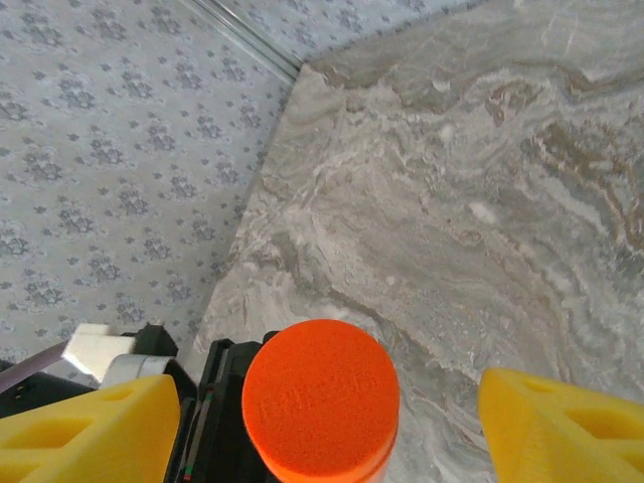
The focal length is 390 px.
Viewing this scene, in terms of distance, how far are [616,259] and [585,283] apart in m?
0.026

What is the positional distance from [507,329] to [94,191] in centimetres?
59.7

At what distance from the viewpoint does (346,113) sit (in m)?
0.575

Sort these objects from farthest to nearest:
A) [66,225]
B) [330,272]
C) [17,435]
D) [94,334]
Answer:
[66,225] → [330,272] → [94,334] → [17,435]

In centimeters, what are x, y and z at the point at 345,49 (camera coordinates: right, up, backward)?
(3.6, 31.3, -63.6)

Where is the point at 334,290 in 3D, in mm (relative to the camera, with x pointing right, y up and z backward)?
(13, -58, -470)

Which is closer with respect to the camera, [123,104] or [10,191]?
[10,191]

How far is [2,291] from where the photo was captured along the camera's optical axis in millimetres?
549

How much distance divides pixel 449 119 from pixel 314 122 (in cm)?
25.6

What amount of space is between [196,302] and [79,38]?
457 mm

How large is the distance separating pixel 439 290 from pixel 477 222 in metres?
0.072

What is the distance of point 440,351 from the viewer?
0.349 meters

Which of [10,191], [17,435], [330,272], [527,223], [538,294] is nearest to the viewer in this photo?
[17,435]

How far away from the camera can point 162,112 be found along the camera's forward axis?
64.7 centimetres

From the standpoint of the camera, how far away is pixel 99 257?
2.036 ft

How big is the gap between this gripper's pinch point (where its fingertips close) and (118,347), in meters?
0.112

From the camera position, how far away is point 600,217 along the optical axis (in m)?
0.294

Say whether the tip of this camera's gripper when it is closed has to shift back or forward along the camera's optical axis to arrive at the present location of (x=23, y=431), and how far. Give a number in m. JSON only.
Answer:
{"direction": "back", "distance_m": 0.026}

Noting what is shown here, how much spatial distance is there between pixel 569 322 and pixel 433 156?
0.219 metres

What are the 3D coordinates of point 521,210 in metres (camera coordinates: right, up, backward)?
(0.172, 0.027, -0.338)

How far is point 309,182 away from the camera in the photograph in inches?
22.88

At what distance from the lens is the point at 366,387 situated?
12.0cm

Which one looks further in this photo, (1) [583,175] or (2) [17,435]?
(1) [583,175]

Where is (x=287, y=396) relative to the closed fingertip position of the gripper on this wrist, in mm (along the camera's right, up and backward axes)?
(-12, -12, -27)

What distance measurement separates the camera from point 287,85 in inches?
30.73

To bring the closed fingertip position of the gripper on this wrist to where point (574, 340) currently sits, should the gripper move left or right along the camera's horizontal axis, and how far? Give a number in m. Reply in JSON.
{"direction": "right", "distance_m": 0.179}

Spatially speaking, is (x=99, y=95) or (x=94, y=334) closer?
(x=94, y=334)
